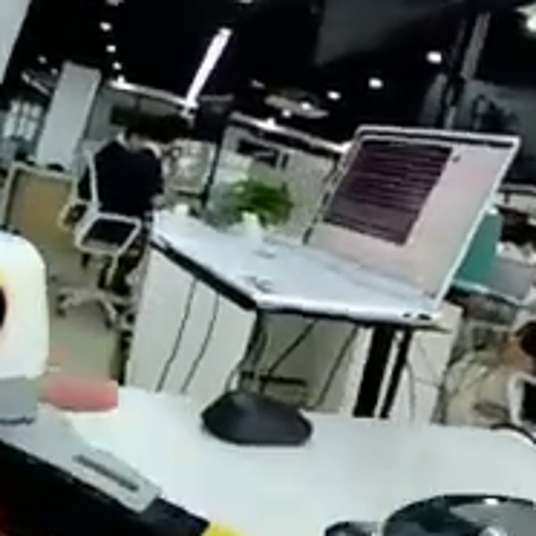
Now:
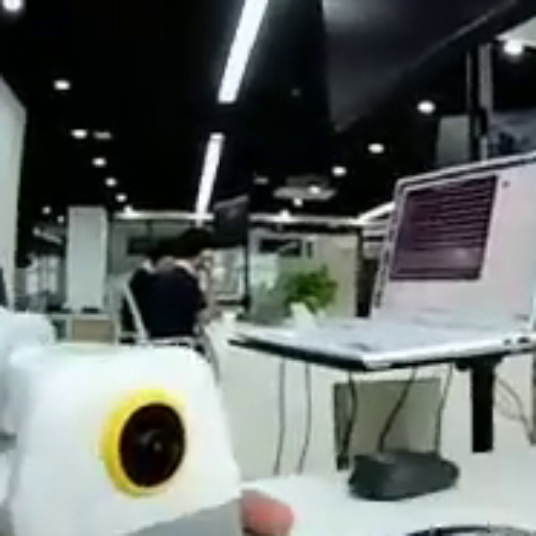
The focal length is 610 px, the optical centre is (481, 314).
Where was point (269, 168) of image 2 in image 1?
[267, 75]
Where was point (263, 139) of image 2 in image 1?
[268, 46]
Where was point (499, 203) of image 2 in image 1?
[446, 176]
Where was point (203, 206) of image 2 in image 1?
[193, 94]
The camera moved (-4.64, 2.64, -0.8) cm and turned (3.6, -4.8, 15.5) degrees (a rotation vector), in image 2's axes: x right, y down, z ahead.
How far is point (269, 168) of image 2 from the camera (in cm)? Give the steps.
In image 1: (267, 75)
Lens distortion: too large to triangulate
Depth by eye ~ 534.5 cm
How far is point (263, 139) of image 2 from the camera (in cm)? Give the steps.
In image 1: (268, 46)
Lens distortion: too large to triangulate
Depth by eye ~ 534.1 cm
